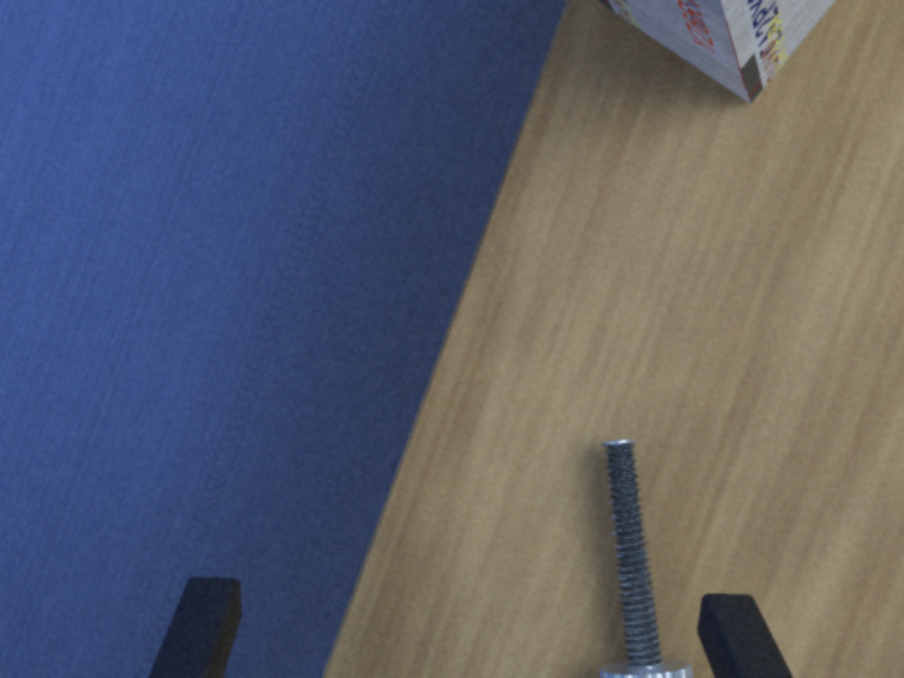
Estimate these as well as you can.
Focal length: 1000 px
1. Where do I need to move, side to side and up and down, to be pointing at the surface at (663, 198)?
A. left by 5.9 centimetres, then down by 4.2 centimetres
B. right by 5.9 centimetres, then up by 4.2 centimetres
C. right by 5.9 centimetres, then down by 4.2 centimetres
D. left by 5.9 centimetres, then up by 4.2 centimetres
B
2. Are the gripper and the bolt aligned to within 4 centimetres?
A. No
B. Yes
A
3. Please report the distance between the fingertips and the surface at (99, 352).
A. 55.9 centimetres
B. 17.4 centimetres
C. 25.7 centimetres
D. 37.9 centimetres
D
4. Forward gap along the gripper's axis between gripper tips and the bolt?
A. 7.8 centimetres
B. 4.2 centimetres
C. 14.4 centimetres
A
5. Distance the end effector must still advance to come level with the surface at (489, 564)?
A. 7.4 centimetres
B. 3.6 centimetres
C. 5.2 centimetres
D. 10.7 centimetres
D
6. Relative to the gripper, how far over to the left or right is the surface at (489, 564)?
Right by 1.0 centimetres.
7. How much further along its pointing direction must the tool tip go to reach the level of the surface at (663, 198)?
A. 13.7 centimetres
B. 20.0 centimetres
A
